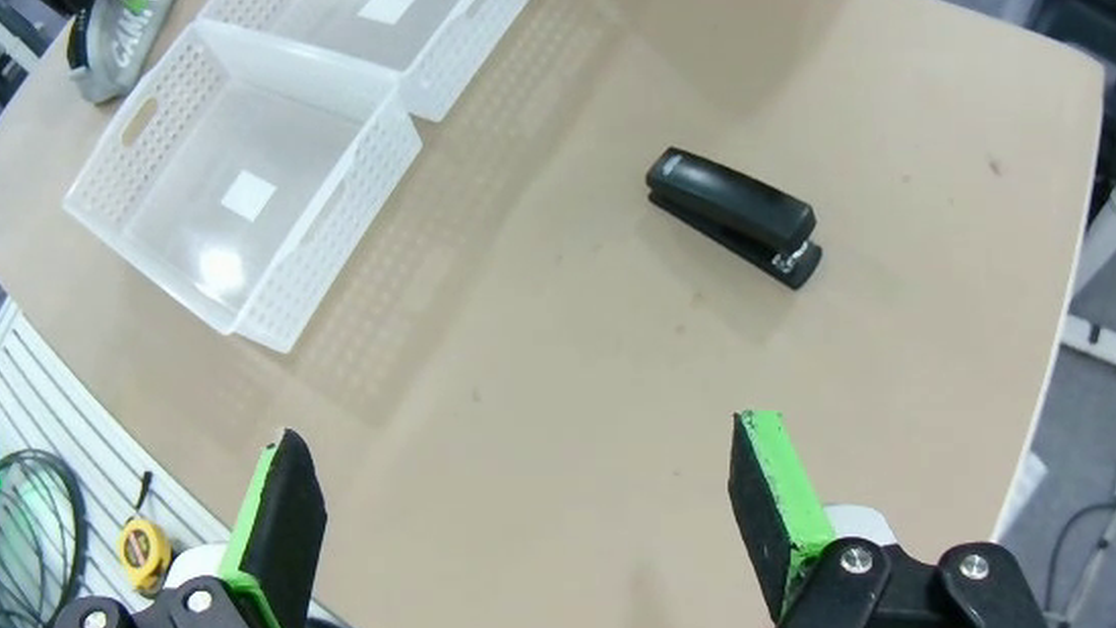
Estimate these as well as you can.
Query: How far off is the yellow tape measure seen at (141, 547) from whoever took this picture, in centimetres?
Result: 57.3 cm
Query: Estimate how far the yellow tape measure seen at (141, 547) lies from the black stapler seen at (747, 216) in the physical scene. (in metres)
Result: 0.617 m
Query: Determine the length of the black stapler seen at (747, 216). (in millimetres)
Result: 118 mm
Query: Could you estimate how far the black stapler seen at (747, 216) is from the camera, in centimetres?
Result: 42.1 cm
